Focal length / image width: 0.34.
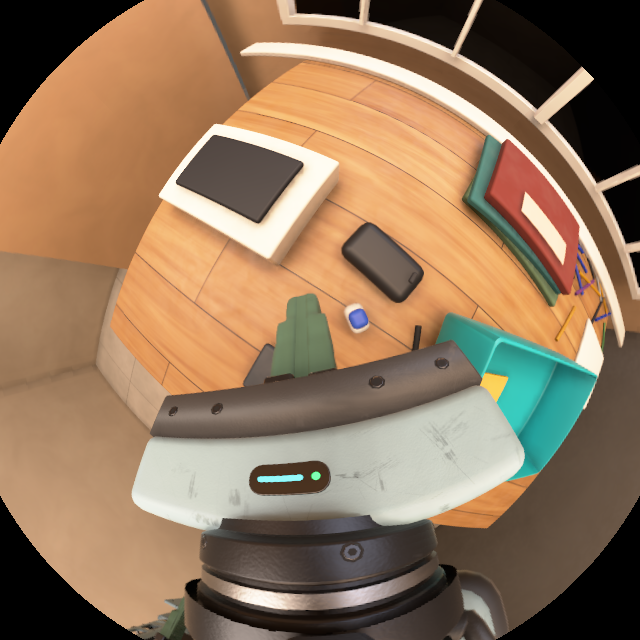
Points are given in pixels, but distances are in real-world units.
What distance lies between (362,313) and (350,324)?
3.1 cm

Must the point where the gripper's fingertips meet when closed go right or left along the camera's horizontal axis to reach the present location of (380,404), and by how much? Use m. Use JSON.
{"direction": "right", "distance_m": 0.026}

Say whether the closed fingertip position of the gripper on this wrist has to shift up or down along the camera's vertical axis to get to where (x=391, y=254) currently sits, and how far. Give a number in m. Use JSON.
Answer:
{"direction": "up", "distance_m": 0.088}

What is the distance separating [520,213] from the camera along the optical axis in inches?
9.81

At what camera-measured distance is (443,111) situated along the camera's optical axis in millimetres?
305

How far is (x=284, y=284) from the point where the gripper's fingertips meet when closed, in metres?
0.209

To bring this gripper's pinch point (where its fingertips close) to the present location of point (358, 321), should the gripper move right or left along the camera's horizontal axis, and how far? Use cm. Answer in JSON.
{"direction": "right", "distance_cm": 6.4}

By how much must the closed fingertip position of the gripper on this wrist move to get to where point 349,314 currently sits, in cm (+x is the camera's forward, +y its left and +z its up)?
(15.5, -5.2, -0.1)

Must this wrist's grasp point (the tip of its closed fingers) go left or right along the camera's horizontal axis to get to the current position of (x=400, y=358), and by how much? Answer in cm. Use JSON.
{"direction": "right", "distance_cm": 3.5}

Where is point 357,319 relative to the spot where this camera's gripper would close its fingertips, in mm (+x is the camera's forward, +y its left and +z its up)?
(149, -62, -8)

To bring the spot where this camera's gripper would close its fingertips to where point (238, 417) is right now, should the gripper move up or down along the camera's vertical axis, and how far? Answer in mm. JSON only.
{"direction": "down", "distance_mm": 38}

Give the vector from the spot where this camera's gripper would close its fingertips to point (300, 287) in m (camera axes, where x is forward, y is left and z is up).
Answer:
(0.197, 0.021, 0.043)

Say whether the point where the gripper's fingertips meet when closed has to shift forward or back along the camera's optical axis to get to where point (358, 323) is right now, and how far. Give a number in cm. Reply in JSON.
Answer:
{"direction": "forward", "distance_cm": 14.9}

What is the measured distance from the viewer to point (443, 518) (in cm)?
36.1

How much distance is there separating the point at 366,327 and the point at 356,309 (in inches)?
1.34

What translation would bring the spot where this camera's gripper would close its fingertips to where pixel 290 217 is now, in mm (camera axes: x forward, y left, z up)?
(132, 31, 135)

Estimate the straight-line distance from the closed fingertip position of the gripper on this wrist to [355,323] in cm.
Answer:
16.2

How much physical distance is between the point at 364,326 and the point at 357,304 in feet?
0.120

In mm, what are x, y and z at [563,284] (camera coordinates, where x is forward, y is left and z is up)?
(251, -511, 74)

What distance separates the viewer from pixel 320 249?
13.54 inches
